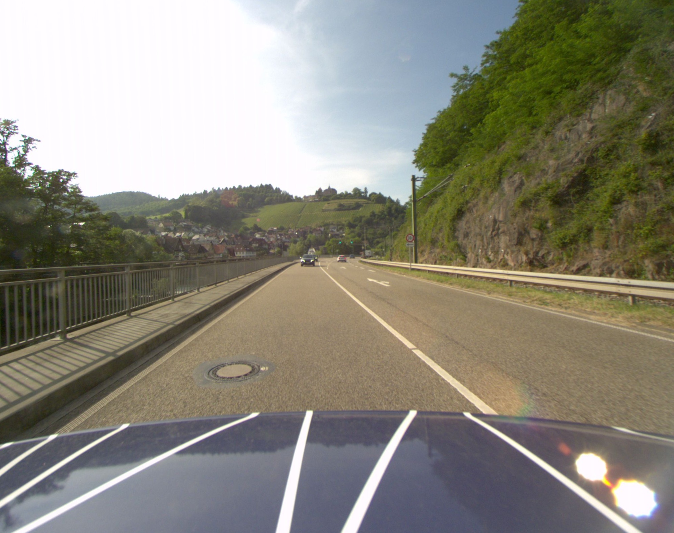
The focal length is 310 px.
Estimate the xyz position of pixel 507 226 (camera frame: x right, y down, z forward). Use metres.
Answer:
(12.53, -3.03, 24.13)

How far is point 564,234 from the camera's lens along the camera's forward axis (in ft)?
61.4

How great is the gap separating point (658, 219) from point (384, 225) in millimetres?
48116

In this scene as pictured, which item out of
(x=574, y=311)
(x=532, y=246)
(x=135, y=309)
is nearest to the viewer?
(x=135, y=309)

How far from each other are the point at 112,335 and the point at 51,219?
145ft

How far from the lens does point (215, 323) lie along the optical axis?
7.48 metres

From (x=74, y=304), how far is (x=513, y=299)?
1113cm

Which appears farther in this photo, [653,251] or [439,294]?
[653,251]

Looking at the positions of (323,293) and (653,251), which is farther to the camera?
(653,251)

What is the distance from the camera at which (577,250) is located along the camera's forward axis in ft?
60.1

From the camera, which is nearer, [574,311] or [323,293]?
[574,311]

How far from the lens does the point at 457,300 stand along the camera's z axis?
424 inches

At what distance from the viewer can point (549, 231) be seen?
65.8ft

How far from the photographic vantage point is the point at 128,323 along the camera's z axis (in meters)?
6.57

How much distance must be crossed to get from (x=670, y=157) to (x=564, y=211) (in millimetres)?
5046

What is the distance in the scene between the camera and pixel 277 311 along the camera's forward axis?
9038mm

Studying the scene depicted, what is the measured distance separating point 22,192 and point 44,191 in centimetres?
651

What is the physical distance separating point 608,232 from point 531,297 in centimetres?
1073

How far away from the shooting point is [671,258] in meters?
14.1

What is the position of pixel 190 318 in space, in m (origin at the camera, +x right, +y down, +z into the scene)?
(-3.59, 1.27, 7.17)

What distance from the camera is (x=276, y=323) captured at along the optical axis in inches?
295

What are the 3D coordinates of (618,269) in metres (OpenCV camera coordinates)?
(13.16, 0.12, 15.85)

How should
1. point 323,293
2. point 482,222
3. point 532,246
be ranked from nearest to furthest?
point 323,293 < point 532,246 < point 482,222
